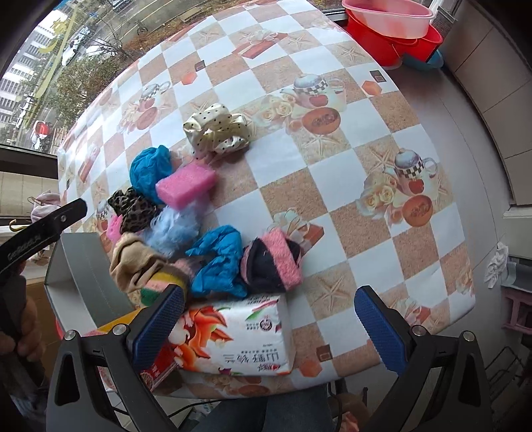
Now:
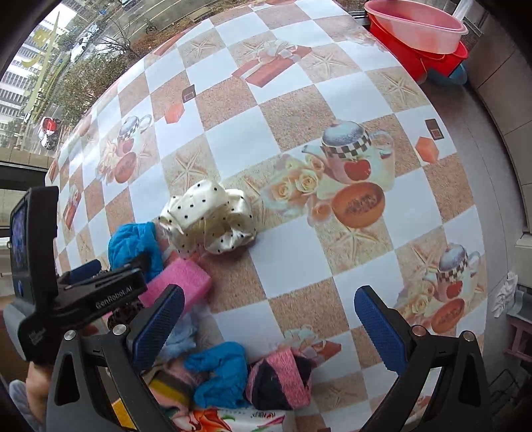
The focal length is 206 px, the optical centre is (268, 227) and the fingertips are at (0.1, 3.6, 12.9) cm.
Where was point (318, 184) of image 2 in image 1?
[292, 110]
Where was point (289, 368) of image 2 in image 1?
[279, 241]
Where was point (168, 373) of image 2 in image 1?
[169, 266]
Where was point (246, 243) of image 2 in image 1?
[242, 147]
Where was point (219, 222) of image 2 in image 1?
[224, 133]
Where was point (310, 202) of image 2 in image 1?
[286, 121]
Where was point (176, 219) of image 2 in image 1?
[197, 120]
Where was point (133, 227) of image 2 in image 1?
[152, 149]
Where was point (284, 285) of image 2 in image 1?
[271, 176]
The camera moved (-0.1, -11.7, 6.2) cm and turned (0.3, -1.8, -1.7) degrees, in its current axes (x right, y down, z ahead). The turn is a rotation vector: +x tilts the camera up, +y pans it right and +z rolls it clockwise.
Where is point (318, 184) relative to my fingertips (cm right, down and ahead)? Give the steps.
In image 1: (292, 110)
Lens distortion: too large to triangulate
Estimated depth ≈ 18.1 cm
Right of the camera ≈ 4.6 cm
Down from the camera ≈ -3.9 cm
From the fingertips = (right, down, depth) − fingertips = (4.6, -3.9, 18.1) − (0.1, 3.6, 12.9) = (4.5, -7.5, 5.2) cm
Would the fingertips close on that exact spot? no
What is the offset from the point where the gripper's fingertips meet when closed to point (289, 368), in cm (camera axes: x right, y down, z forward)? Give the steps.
In image 1: (279, 241)
Lens distortion: too large to triangulate
Estimated depth ≈ 16.1 cm
Right of the camera ≈ 2.1 cm
Down from the camera ≈ 13.4 cm
From the fingertips = (right, down, depth) − fingertips = (2.1, 13.4, 16.1) − (0.1, 3.6, 12.9) = (2.0, 9.8, 3.2) cm
Would the fingertips close on that exact spot? no
